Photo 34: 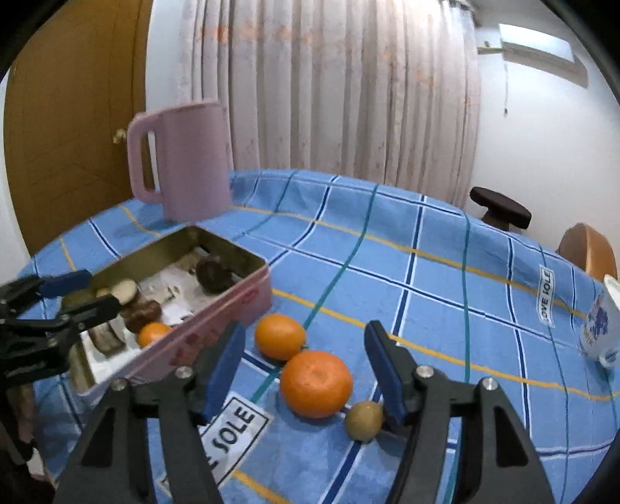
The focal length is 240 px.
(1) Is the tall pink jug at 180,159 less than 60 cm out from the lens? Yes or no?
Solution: Yes
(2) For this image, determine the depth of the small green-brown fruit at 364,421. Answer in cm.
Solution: 11.9
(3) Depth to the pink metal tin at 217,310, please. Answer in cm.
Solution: 16.9
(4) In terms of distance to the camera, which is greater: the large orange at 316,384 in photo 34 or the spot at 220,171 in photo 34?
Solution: spot at 220,171 in photo 34
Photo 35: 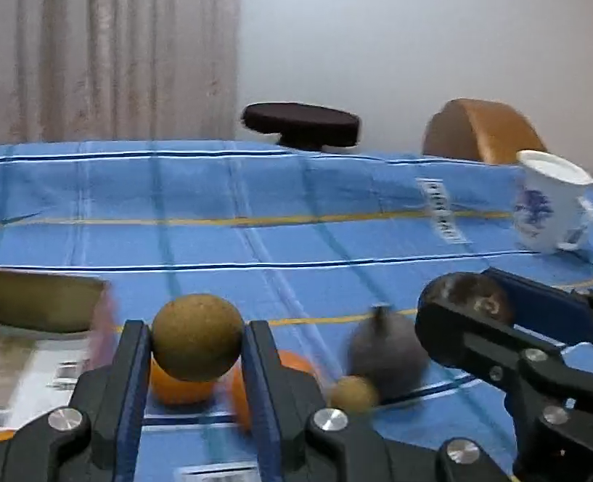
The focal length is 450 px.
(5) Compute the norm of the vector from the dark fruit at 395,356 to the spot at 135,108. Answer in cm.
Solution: 171.9
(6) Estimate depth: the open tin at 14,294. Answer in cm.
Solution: 22.6
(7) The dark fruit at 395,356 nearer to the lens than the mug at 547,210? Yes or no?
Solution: Yes
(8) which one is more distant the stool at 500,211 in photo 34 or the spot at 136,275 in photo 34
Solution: stool at 500,211 in photo 34
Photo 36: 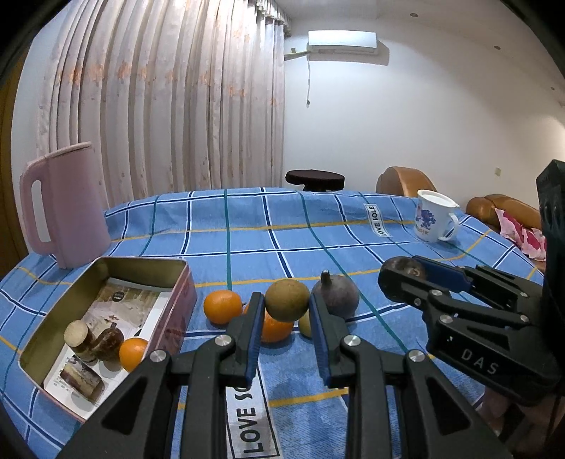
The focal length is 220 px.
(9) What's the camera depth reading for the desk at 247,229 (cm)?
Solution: 40.3
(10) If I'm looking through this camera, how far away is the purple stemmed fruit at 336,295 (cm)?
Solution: 19.8
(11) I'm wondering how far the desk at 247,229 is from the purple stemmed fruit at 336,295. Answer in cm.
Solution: 24.8
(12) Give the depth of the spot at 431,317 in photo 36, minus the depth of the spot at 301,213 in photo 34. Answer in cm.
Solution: -29.8
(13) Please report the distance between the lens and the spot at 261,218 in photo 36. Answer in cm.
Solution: 41.7
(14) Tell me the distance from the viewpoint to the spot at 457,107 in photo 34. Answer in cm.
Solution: 134.5
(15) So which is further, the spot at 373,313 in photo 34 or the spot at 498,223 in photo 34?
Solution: spot at 498,223 in photo 34
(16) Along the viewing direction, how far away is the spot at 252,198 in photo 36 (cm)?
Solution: 42.9
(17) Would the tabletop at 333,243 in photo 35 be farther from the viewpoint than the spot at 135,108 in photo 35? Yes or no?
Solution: No
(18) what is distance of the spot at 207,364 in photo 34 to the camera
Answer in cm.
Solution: 7.8
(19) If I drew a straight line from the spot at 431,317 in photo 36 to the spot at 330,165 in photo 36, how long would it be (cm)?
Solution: 263.0
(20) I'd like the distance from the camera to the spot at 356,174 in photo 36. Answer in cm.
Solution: 242.6
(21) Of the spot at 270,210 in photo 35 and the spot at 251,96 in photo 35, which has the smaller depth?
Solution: spot at 270,210 in photo 35
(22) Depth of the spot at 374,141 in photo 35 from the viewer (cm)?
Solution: 265.1
